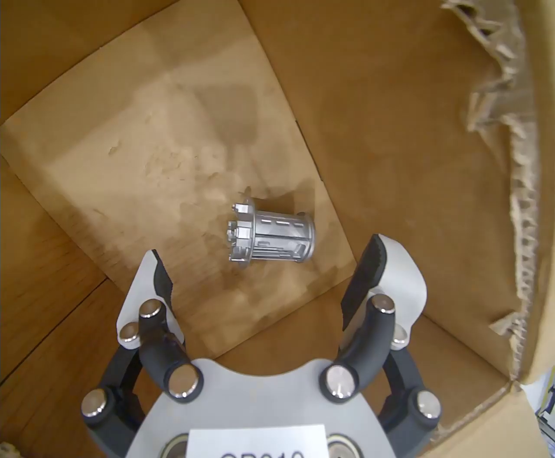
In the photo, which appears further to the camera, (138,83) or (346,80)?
(138,83)

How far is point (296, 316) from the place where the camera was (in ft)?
0.753

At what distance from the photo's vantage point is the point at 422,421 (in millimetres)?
60

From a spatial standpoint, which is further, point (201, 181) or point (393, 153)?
point (201, 181)

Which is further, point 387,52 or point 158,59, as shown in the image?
point 158,59

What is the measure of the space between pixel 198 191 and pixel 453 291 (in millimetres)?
190

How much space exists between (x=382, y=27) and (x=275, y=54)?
0.098 meters

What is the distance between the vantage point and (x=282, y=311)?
23.4 cm

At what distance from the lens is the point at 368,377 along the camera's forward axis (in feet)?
0.198

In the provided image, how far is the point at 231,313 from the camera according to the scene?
22.3 cm

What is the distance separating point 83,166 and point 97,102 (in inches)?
1.96

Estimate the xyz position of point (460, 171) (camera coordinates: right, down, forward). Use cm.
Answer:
(7.1, -2.3, 7.4)

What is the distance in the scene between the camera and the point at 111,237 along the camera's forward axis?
0.176 metres

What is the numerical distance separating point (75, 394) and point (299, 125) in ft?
0.785

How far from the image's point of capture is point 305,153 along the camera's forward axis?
0.612 ft

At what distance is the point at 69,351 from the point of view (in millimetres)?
127

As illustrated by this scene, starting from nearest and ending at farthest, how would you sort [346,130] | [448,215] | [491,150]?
[491,150]
[448,215]
[346,130]

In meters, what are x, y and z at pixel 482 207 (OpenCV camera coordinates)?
(0.079, -0.009, 0.073)

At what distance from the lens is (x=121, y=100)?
148 millimetres

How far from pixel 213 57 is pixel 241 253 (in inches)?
5.93

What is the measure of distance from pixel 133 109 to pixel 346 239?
22.1 cm

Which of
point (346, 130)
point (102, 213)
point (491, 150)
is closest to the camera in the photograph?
point (491, 150)

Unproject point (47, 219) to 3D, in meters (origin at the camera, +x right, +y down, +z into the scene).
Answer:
(-0.179, -0.011, 0.159)
